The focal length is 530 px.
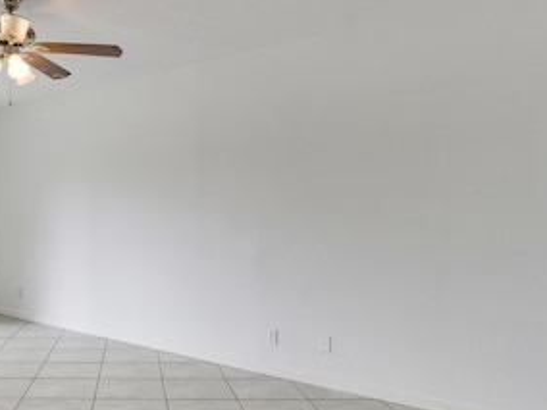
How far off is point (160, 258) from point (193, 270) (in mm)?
395

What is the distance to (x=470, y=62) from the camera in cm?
379

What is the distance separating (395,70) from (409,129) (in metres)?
0.43

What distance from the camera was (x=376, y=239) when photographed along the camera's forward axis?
4027 mm

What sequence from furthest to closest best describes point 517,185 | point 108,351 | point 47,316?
point 47,316
point 108,351
point 517,185

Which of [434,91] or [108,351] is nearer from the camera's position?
[434,91]

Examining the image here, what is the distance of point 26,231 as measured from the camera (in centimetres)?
588

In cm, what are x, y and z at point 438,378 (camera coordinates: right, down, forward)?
(102, 115, 383)

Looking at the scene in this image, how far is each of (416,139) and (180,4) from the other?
1815mm

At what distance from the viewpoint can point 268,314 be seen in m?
4.38

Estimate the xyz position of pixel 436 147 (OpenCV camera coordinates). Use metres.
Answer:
(1.00, -0.37, 3.88)

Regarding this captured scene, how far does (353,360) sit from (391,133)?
1.64 m

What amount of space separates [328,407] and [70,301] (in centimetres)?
312

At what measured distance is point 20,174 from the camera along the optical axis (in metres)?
5.94

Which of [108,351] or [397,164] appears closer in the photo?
[397,164]

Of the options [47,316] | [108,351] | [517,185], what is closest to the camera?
[517,185]

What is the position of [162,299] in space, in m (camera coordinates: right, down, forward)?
(-1.06, 0.90, 4.91)

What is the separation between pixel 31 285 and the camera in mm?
5811

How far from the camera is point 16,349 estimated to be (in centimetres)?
456

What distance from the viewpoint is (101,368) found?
13.7 feet

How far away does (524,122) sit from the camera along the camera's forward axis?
12.0ft

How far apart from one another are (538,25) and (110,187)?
3623mm

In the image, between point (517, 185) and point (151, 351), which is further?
point (151, 351)
